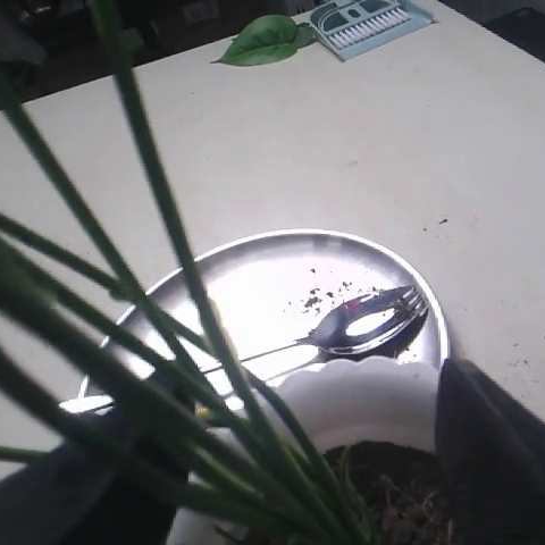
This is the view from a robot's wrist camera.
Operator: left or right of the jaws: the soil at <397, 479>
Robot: right
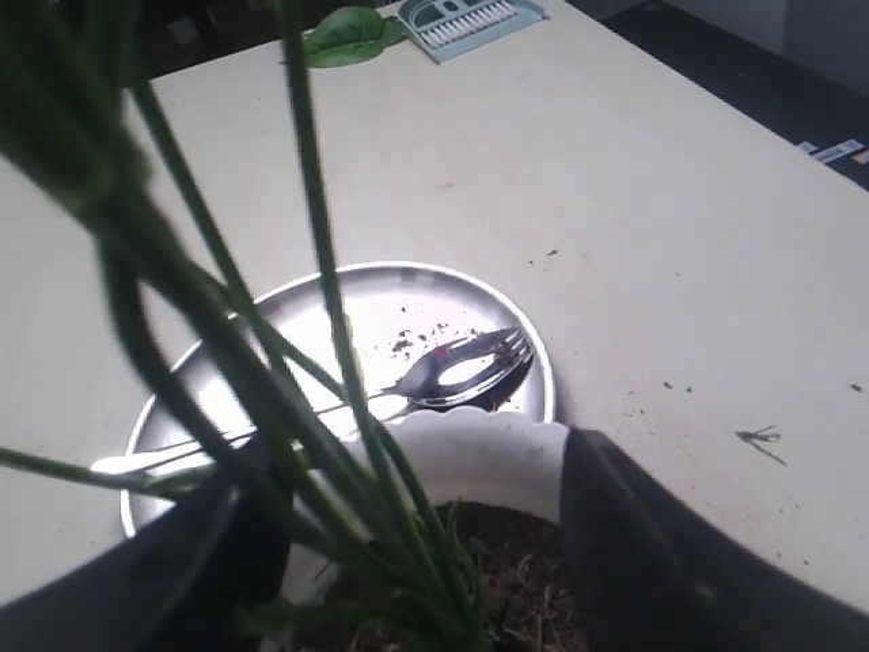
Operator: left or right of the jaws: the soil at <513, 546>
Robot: right
